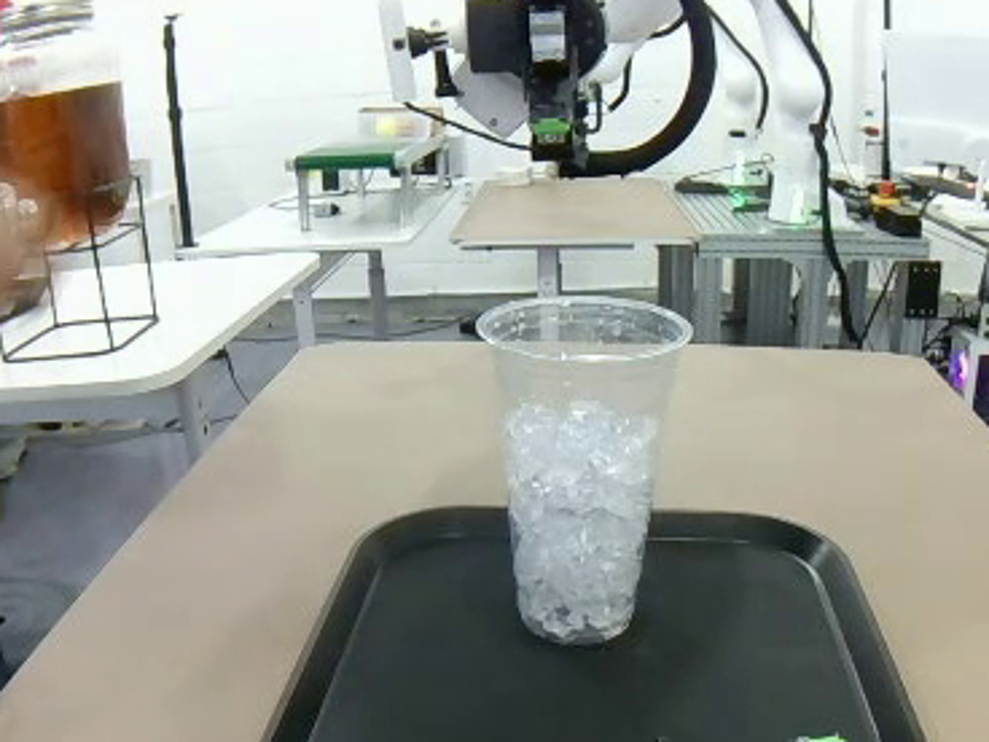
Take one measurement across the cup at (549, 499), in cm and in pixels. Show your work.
Physical size ≈ 15.3 cm
Endpoints: (524, 619), (592, 298)
Size in pixels = √((592 - 524)² + (619 - 298)²) = 328 px
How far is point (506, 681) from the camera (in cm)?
43.2
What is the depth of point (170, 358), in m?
0.92
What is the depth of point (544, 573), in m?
0.44
